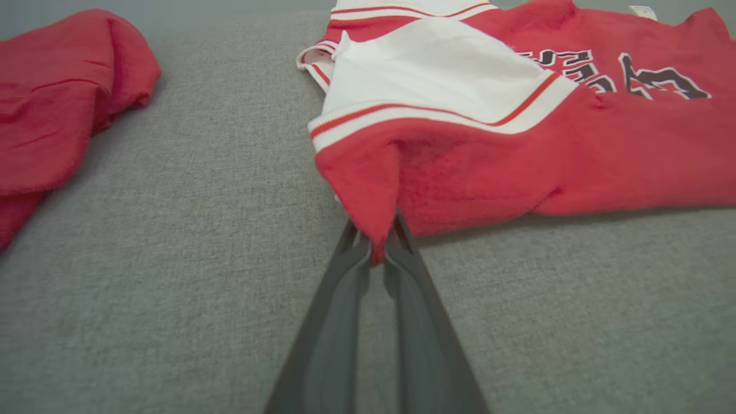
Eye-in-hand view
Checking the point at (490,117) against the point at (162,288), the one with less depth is the point at (162,288).
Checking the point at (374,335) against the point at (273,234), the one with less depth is the point at (374,335).
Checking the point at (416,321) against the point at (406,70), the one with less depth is the point at (416,321).
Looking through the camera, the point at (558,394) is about 95mm away.
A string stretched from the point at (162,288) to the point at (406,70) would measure 167mm.
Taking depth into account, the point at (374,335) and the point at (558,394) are 68mm apart.
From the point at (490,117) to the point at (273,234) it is 125mm.
